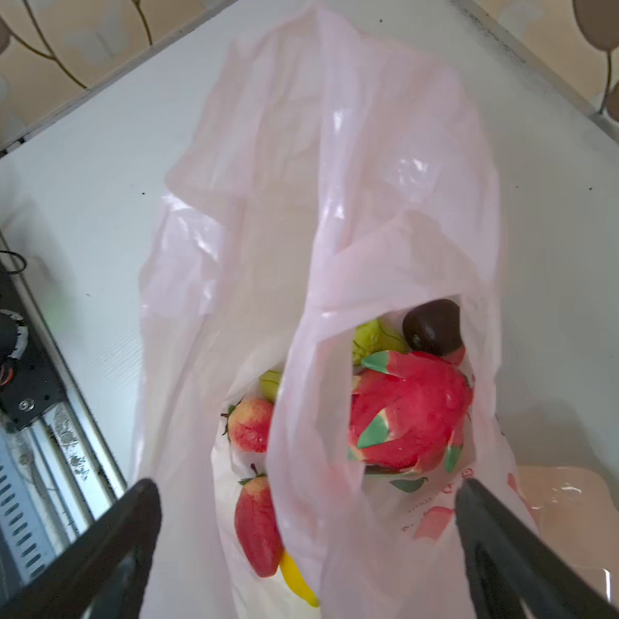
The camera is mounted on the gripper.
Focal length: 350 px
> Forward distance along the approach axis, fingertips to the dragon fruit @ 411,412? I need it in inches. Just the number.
6.0
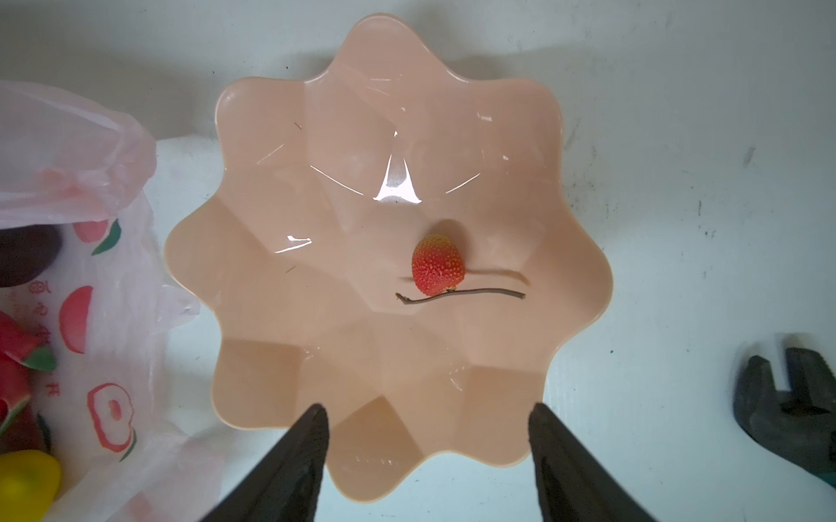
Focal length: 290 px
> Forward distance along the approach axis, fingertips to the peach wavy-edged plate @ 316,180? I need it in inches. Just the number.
6.3
